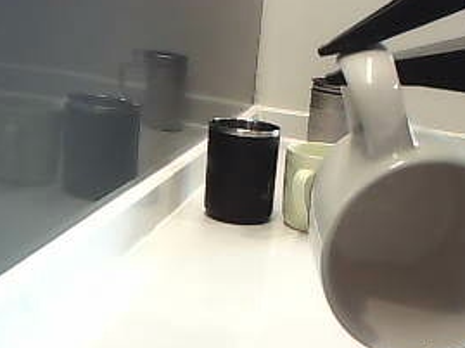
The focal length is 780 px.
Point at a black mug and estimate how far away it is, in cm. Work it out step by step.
Position in the image: (244, 146)
Edges: (235, 221), (246, 120)
Apparent size = sqrt((246 - 235)^2 + (221 - 120)^2) = 102 px
Actual size ≈ 11.8 cm
Distance from the camera = focal length * actual size / apparent size = 780 * 11.8 / 102 = 90.2 cm
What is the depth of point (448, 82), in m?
0.32
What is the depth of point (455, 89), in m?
0.32
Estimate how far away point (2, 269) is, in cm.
56.0
